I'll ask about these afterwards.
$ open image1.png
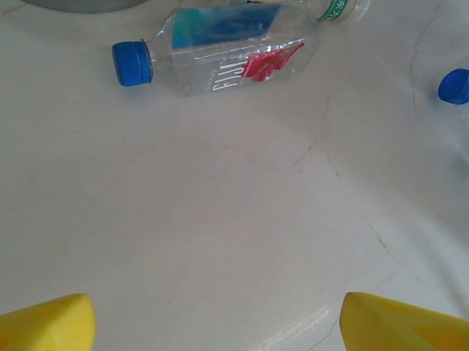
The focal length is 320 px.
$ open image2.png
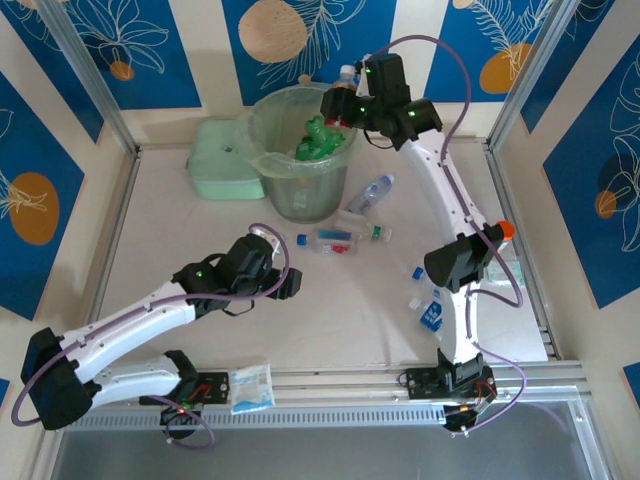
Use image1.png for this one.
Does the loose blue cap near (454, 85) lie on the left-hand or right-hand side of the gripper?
right
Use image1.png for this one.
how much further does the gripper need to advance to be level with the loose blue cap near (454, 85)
26.2 cm
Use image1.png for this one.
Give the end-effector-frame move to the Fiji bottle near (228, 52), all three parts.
0.9 cm to the right; 6.4 cm up; 18.2 cm forward
